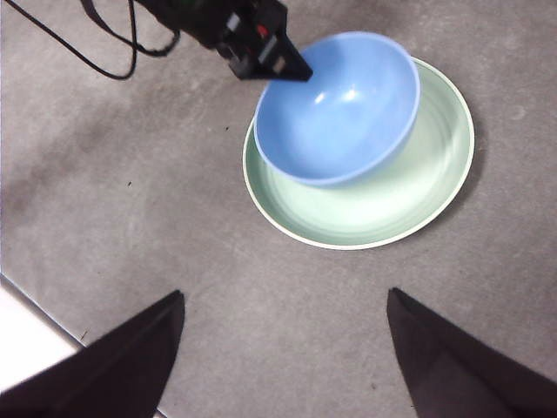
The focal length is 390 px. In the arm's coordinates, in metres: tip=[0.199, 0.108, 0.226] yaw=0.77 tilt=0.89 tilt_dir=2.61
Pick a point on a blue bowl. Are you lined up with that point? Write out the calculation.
Blue bowl: pixel (325, 130)
Going straight down, the gripper lands at: (368, 367)
Gap right in the image ≈ -0.017 m
Gap up in the image ≈ 0.205 m
Image right, in the arm's axes = (cos(yaw), sin(yaw)) = (cos(0.77), sin(0.77)) = (0.718, 0.696)
Image up, in the arm's axes = (-sin(yaw), cos(yaw)) = (-0.696, 0.718)
Move = gap right · image right + gap up · image up = -0.017 · (0.718, 0.696) + 0.205 · (-0.696, 0.718) = (-0.155, 0.135) m
New position = tip + move = (0.199, 0.108) + (-0.155, 0.135) = (0.044, 0.243) m
Distance to move = √((-0.155)² + 0.135²) = 0.206 m
Lined up (within 0.02 m)? 0.206 ≥ 0.02, so no
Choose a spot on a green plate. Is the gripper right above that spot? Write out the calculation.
Green plate: pixel (378, 211)
Going straight down, the gripper lands at: (368, 367)
Gap right in the image ≈ 0.021 m
Gap up in the image ≈ 0.123 m
Image right, in the arm's axes = (cos(yaw), sin(yaw)) = (cos(0.77), sin(0.77)) = (0.718, 0.696)
Image up, in the arm's axes = (-sin(yaw), cos(yaw)) = (-0.696, 0.718)
Move = gap right · image right + gap up · image up = 0.021 · (0.718, 0.696) + 0.123 · (-0.696, 0.718) = (-0.071, 0.103) m
New position = tip + move = (0.199, 0.108) + (-0.071, 0.103) = (0.128, 0.211) m
Distance to move = √((-0.071)² + 0.103²) = 0.125 m
Lined up (within 0.02 m)? 0.125 ≥ 0.02, so no
